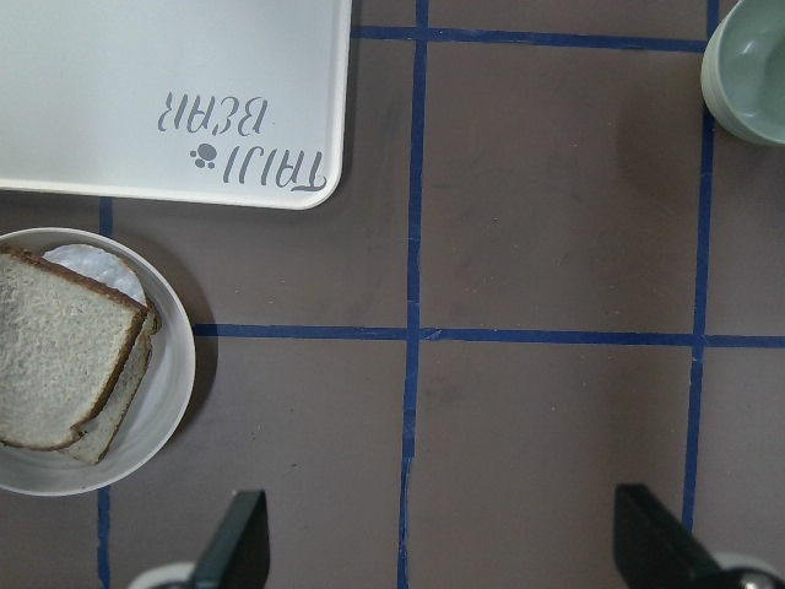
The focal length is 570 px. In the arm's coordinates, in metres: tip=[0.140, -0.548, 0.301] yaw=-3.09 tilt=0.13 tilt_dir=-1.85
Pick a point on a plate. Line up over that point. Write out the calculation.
Plate: pixel (31, 473)
Spot straight below the gripper: (396, 370)
Offset right in the image: about -0.291 m
Offset up in the image: about -0.073 m
Image right, in the arm's axes = (cos(yaw), sin(yaw)) = (cos(-3.09), sin(-3.09)) = (-0.999, -0.052)
Image up, in the arm's axes = (-sin(yaw), cos(yaw)) = (0.052, -0.999)
Move = offset right * image right + offset up * image up = -0.291 * (-0.999, -0.052) + (-0.073) * (0.052, -0.999) = (0.287, 0.088) m
Target = tip + move = (0.140, -0.548) + (0.287, 0.088) = (0.427, -0.460) m
Distance to move = sqrt(0.287^2 + 0.088^2) = 0.300 m
Lined up before the move (within 0.02 m)? 0.300 >= 0.02, so no
